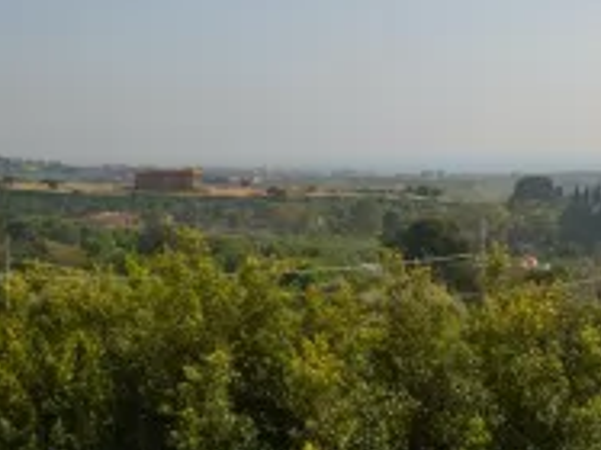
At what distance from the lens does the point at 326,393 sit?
8153mm

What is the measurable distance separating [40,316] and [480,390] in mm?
3750

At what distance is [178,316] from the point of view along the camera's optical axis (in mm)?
9162

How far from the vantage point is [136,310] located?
935 cm

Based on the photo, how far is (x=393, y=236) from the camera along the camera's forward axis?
72.9 meters

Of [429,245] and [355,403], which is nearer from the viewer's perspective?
[355,403]

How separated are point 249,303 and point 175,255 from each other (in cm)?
96

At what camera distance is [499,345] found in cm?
961

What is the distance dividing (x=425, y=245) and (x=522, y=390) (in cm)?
5387

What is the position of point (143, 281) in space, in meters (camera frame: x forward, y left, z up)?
(9.76, 1.35, -0.48)

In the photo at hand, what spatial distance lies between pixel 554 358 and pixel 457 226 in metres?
57.1

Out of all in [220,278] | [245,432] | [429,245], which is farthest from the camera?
[429,245]

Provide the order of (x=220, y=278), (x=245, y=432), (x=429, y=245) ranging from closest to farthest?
1. (x=245, y=432)
2. (x=220, y=278)
3. (x=429, y=245)

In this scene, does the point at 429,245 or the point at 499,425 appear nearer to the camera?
the point at 499,425

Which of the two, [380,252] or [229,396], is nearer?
[229,396]

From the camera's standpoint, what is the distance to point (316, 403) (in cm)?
814

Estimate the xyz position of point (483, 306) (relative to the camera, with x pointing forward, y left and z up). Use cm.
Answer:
(1034, -164, -73)

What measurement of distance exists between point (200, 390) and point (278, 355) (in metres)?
0.74

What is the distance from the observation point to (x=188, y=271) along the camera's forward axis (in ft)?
31.6

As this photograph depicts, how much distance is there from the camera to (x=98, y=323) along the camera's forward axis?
31.4ft

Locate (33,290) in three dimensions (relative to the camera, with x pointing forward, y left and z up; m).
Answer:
(10.36, 2.44, -0.60)

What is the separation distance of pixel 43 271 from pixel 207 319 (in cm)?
189

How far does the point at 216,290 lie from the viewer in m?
9.36
